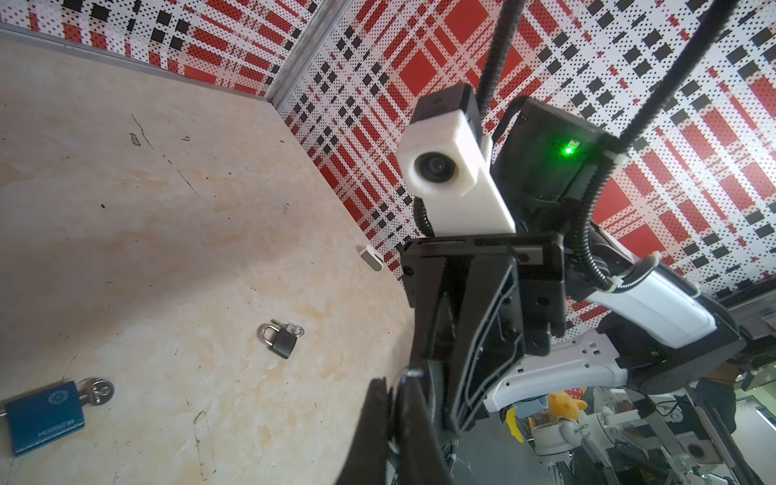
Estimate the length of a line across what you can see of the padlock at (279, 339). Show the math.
Physical size: about 5.4 cm
Edges: (262, 325), (292, 350)
Size in the image = sqrt((292 - 262)^2 + (350 - 325)^2) = 39 px
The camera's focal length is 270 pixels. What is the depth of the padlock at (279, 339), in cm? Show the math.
Depth = focal length * physical size / size in the image = 270 * 5.4 / 39 = 37.4 cm
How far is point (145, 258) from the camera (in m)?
0.326
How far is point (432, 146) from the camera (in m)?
0.120
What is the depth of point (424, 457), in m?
0.062
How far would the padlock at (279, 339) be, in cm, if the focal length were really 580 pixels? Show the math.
Depth = focal length * physical size / size in the image = 580 * 5.4 / 39 = 80.3 cm
